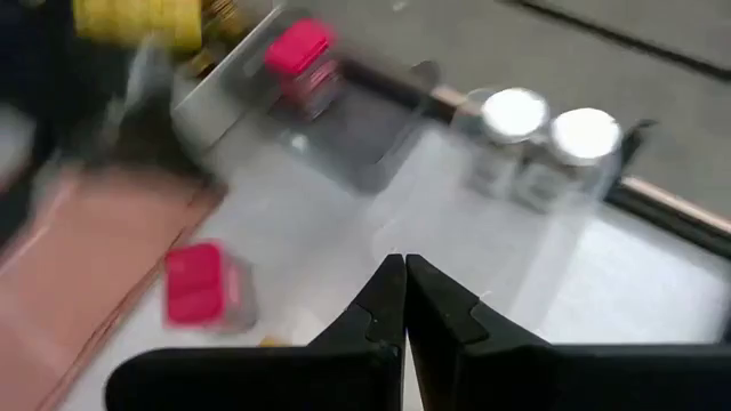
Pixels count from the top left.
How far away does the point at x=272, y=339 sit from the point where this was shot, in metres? Close to 0.347 metres.
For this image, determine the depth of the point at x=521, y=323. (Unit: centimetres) It's 34.0 centimetres away.
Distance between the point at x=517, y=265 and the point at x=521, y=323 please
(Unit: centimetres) Close to 5.5 centimetres.
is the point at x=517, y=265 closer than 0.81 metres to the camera Yes.
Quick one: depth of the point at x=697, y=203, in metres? Maybe 1.234 metres.
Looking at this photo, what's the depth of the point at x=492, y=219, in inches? Depth: 15.0 inches.
